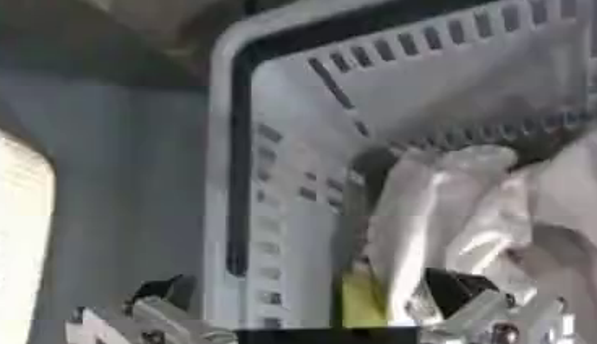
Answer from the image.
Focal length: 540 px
From where the picture was taken, the grey laundry basket at column 258, row 177 is about 10.7 inches away.
The 3D distance between the grey laundry basket at column 258, row 177 and the spot at column 214, row 189 comes to 1.2 inches.
The scene depth at the spot at column 532, row 5 is 8.9 inches.
The spot at column 592, row 114 lies at roughly 12.1 inches from the camera.
As the crow flies, the spot at column 493, row 31 to the spot at column 398, row 93 is 2.5 inches.
The distance between the lens and the spot at column 406, row 101 is 11.8 inches.
The z-distance from the camera to the spot at column 398, row 93 is 11.5 inches.
